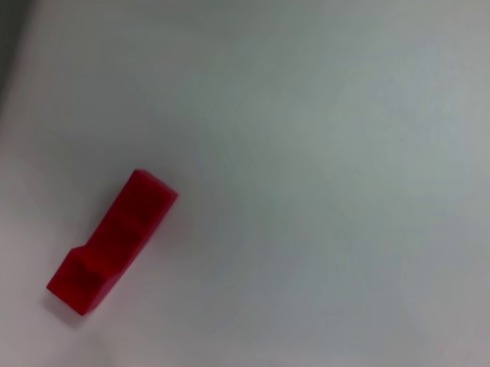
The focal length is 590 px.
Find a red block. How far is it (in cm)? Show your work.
Position in the image: (92, 267)
Endpoints: (65, 301), (160, 181)
Apparent size = √((160 - 65)² + (301 - 181)²) = 153 px
Physical size ≈ 4.9 cm
Distance = focal length × physical size / apparent size = 590 × 4.9 / 153 = 18.9 cm
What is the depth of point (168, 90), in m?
0.214
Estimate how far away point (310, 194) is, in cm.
20.6
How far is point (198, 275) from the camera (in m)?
0.199
